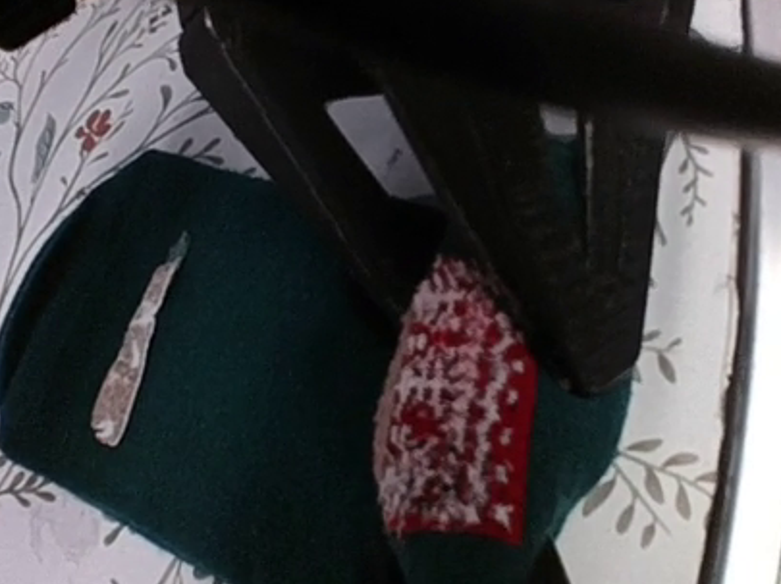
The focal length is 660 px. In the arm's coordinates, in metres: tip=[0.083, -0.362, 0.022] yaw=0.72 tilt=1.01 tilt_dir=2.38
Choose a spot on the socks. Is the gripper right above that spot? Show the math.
Socks: pixel (228, 417)
Going straight down, the gripper lands at: (472, 545)
Error right in the picture ≈ -0.052 m
Error up in the picture ≈ 0.024 m
Picture right, in the arm's axes = (cos(yaw), sin(yaw)) = (cos(0.72), sin(0.72)) = (0.752, 0.659)
Picture up, in the arm's axes = (-sin(yaw), cos(yaw)) = (-0.659, 0.752)
Move = error right × picture right + error up × picture up = -0.052 × (0.752, 0.659) + 0.024 × (-0.659, 0.752) = (-0.055, -0.016) m
Goal = tip + move = (0.083, -0.362) + (-0.055, -0.016) = (0.028, -0.378) m
Length of the move = √((-0.055)² + (-0.016)²) = 0.057 m
Lined up (within 0.02 m)? 0.057 ≥ 0.02, so no
